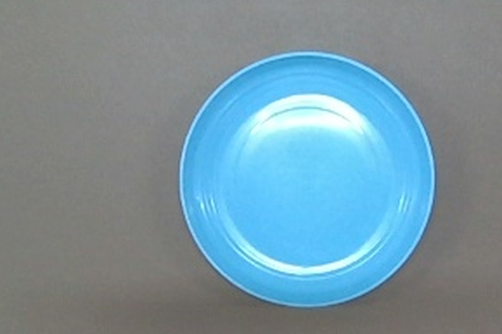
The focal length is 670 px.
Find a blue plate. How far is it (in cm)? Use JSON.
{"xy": [307, 156], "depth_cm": 53.8}
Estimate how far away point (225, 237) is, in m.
0.537
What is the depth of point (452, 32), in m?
0.531
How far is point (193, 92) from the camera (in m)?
0.536
